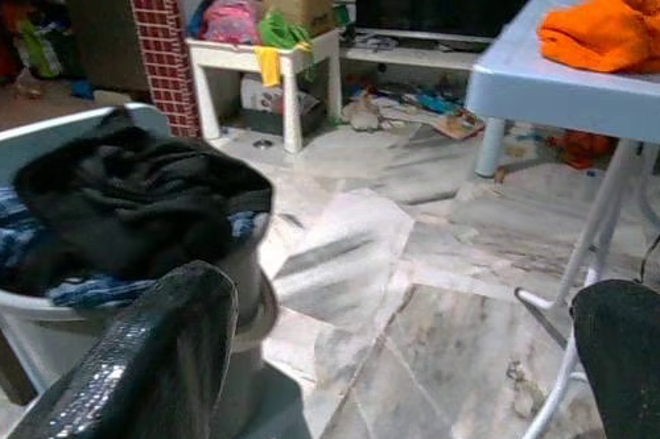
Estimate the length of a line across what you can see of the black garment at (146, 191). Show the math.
Real span: about 23.6 cm
Edges: (29, 209), (260, 175)
Apparent span = sqrt((260 - 29)^2 + (209 - 175)^2) = 233 px
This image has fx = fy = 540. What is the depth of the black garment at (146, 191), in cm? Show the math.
Depth = focal length * real span / apparent span = 540 * 23.6 / 233 = 54.7 cm
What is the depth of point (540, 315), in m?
1.384
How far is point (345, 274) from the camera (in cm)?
151.6
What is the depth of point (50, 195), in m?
0.530
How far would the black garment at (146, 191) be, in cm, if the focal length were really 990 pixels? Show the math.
Depth = focal length * real span / apparent span = 990 * 23.6 / 233 = 100.3 cm
